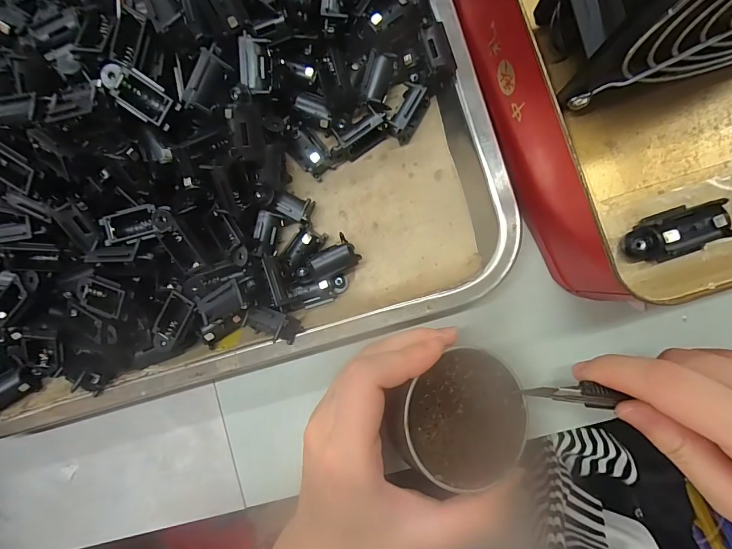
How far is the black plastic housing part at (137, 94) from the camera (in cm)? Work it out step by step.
Edges: (101, 69), (167, 114)
Real span ≈ 3.8 cm
Span in pixels = √((167 - 101)² + (114 - 69)²) = 80 px
Focal length ≈ 390 px
Distance from the camera = focal length · real span / span in pixels = 390 · 3.8 / 80 = 18.5 cm
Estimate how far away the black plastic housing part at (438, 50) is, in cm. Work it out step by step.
Edges: (429, 24), (446, 78)
Real span ≈ 3.0 cm
Span in pixels = √((446 - 429)² + (78 - 24)²) = 57 px
Distance from the camera = focal length · real span / span in pixels = 390 · 3.0 / 57 = 20.5 cm
